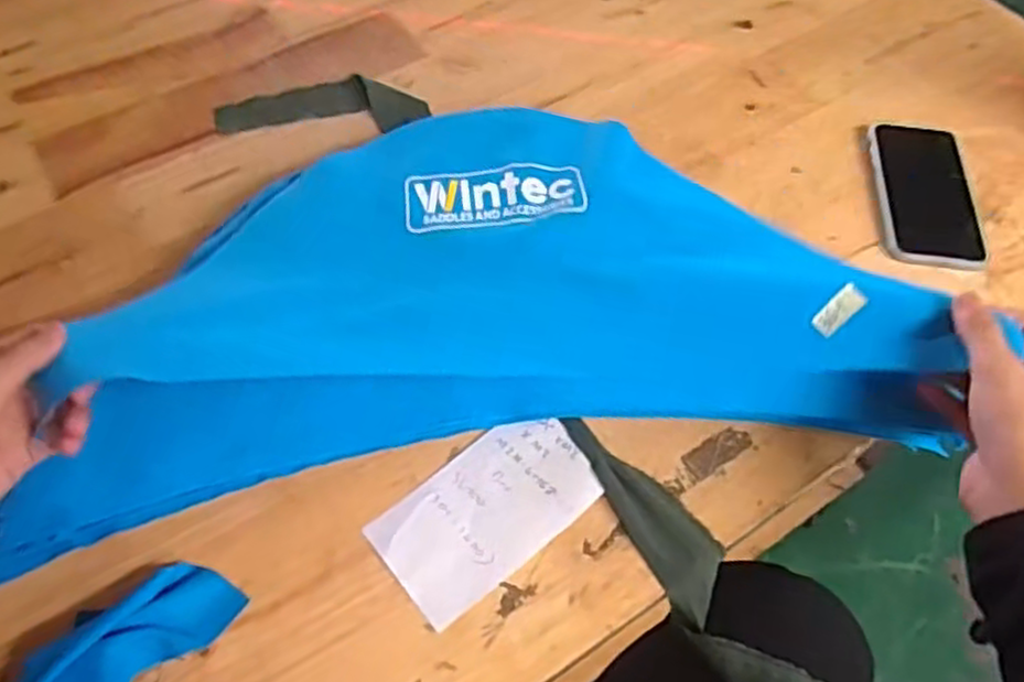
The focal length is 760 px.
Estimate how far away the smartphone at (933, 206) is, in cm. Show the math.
Edge pixels: (915, 127), (936, 266)
Real size parallel to the image plane ~ 11.5 cm
Size in the image = sqrt((936 - 915)**2 + (266 - 127)**2) = 141 px
Depth = focal length * real size / size in the image = 760 * 11.5 / 141 = 62.0 cm
